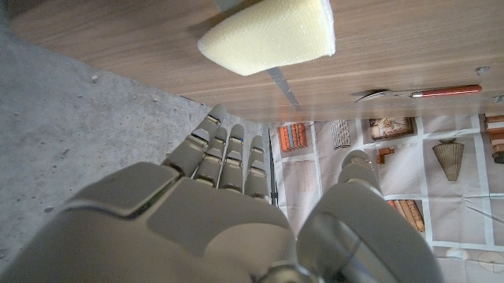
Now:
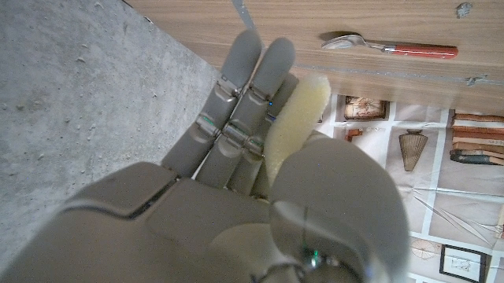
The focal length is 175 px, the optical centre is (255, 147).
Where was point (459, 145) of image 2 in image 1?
[500, 148]
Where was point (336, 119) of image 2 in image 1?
[364, 142]
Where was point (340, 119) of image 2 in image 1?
[368, 141]
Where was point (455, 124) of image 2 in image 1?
[489, 127]
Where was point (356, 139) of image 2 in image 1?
[389, 157]
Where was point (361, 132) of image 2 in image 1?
[392, 150]
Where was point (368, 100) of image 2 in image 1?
[391, 119]
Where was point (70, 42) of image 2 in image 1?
[163, 143]
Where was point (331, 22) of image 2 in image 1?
[364, 87]
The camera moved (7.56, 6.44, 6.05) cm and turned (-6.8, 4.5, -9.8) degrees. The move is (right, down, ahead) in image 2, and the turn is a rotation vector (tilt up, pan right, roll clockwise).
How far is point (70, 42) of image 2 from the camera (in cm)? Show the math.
In image 1: (163, 143)
Lens distortion: small, but non-square pixels can throw off triangulation
Depth ~ 25.6 cm
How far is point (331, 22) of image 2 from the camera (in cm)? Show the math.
In image 1: (364, 87)
Lens distortion: small, but non-square pixels can throw off triangulation
Depth ~ 25.6 cm
